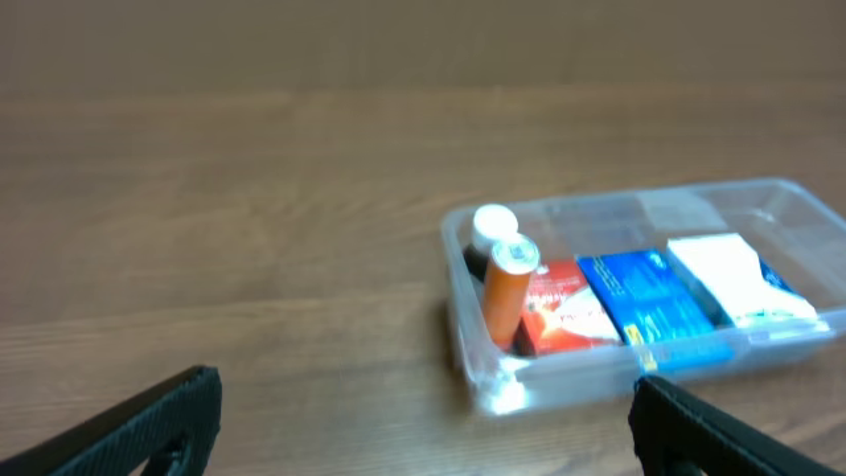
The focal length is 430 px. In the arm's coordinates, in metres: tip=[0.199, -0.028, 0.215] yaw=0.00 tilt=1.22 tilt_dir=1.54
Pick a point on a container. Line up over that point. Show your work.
Container: pixel (588, 225)
Where the gripper would land: below the image
Offset right in the image: about 0.148 m
Offset up in the image: about 0.214 m
Image right, in the arm's axes = (cos(yaw), sin(yaw)) = (cos(0.00), sin(0.00)) = (1.000, 0.000)
Image up, in the arm's axes = (-sin(yaw), cos(yaw)) = (0.000, 1.000)
Move = offset right * image right + offset up * image up = 0.148 * (1.000, 0.000) + 0.214 * (0.000, 1.000) = (0.148, 0.214) m
New position = tip + move = (0.199, -0.028) + (0.148, 0.214) = (0.347, 0.186) m
Length of the move = sqrt(0.148^2 + 0.214^2) = 0.260 m
Lined up before the move (within 0.02 m)? 0.260 >= 0.02, so no
